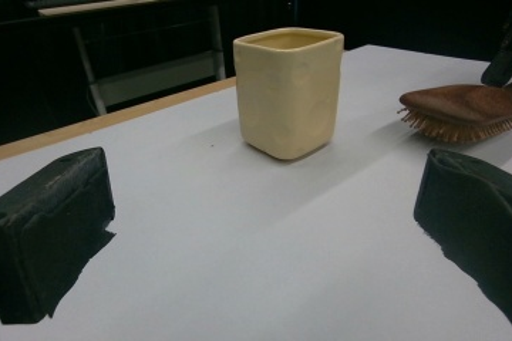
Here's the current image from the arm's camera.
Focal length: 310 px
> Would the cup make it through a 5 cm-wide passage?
No
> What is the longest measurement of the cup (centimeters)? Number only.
14
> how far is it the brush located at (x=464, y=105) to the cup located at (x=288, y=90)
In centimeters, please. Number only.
18
